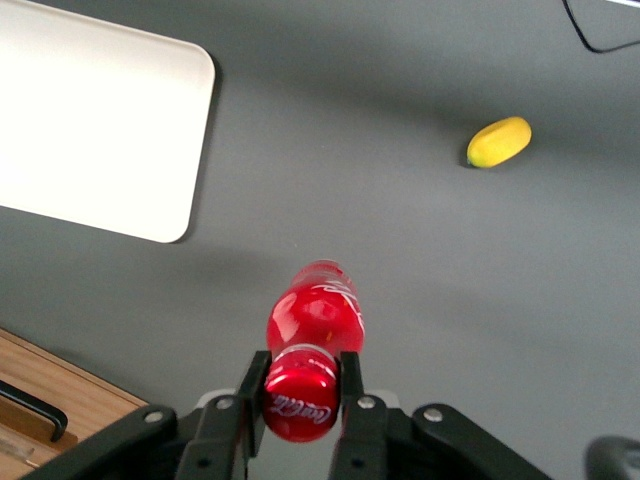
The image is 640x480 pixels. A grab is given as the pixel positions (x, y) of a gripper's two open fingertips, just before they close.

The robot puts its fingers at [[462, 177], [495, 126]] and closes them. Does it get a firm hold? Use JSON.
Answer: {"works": false, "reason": "finger_hits_object"}

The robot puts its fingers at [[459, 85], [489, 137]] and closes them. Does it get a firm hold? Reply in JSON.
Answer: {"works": false, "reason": "finger_hits_object"}

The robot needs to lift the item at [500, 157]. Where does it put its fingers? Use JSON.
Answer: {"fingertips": [[482, 122], [504, 164]]}

